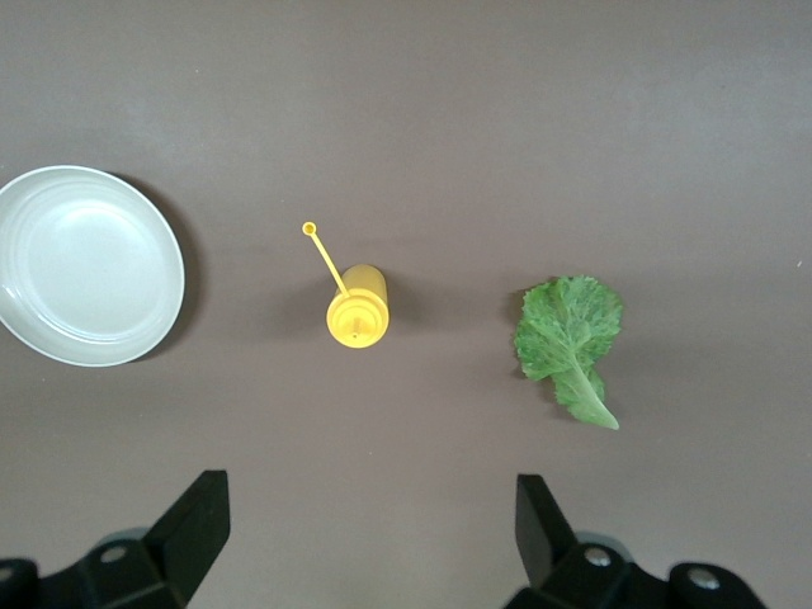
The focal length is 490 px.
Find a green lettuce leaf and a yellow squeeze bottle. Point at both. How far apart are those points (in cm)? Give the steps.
Green lettuce leaf: pixel (567, 329), depth ~ 51.1 cm
Yellow squeeze bottle: pixel (359, 307), depth ~ 36.7 cm
Difference in the image plane ~ 20.3 cm
Depth difference = 51.1 - 36.7 = 14.4 cm
Total distance = sqrt(difference in the image plane**2 + depth difference**2) = sqrt(20.3**2 + 14.4**2) = 24.9 cm
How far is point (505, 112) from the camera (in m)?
0.480
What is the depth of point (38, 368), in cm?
52.8
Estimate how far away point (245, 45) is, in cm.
46.1
